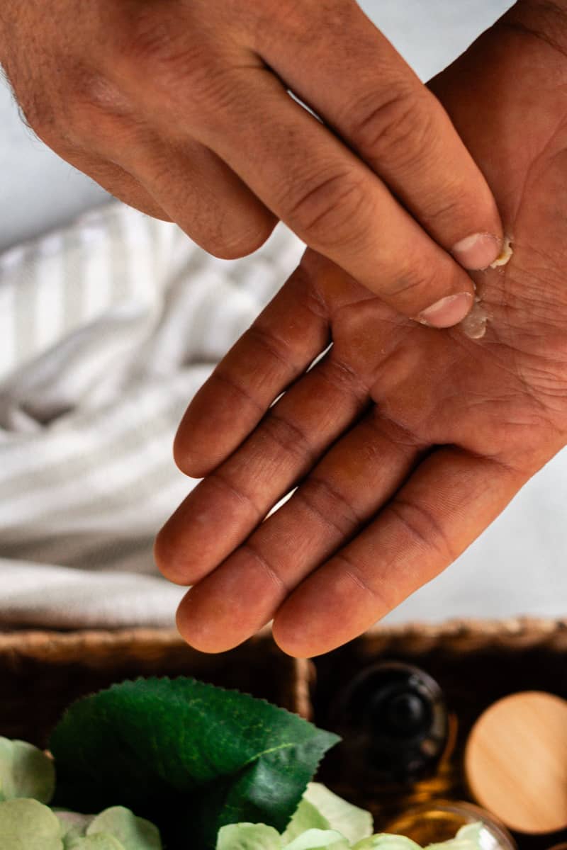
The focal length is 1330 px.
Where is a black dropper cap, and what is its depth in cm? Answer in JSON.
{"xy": [391, 722], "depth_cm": 37.4}
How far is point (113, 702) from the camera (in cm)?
30.5
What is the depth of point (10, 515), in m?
0.42
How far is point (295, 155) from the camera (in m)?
0.29
